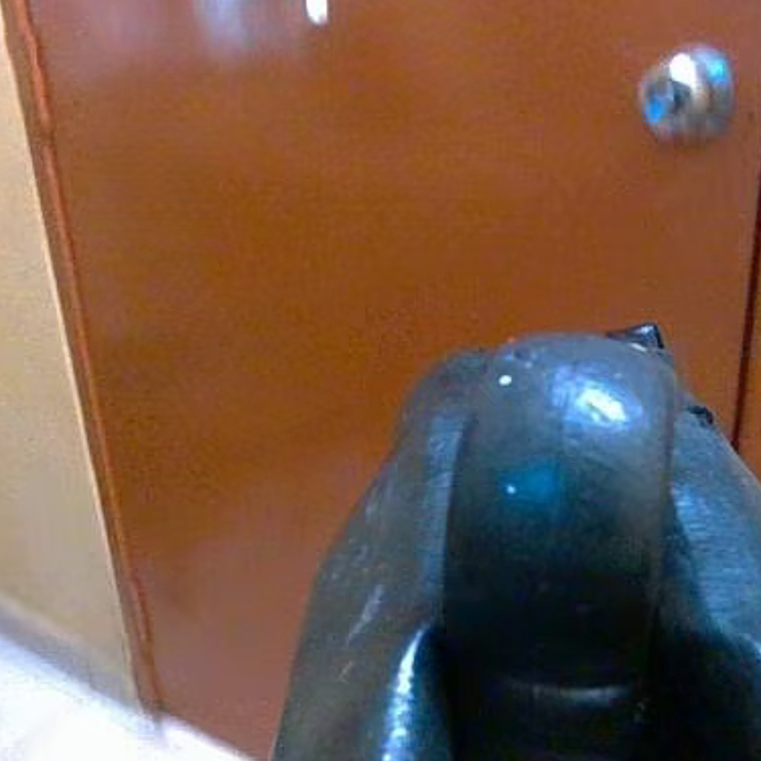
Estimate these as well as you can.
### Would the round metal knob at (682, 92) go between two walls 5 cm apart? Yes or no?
No

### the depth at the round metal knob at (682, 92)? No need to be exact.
About 56 cm

